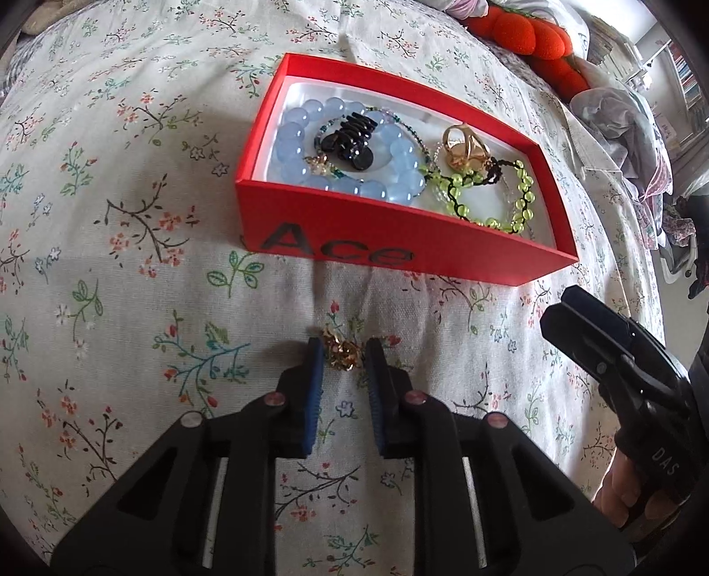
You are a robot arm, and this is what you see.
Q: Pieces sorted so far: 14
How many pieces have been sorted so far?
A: 14 pieces
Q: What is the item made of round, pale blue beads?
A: A beaded bracelet
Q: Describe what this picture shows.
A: A black gripper reaches toward a small gold-coloured item on a flowered cloth, with a red box of bracelets just beyond it and another black device held in a hand at the right.
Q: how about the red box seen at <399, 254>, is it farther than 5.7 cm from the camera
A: yep
